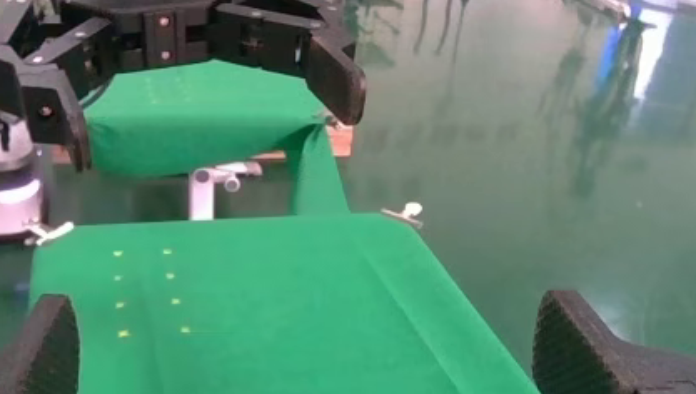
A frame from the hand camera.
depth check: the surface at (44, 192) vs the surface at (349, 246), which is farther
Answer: The surface at (44, 192), by depth.
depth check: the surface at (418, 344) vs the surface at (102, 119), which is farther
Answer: The surface at (102, 119), by depth.
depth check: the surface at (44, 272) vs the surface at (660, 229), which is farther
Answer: The surface at (660, 229), by depth.
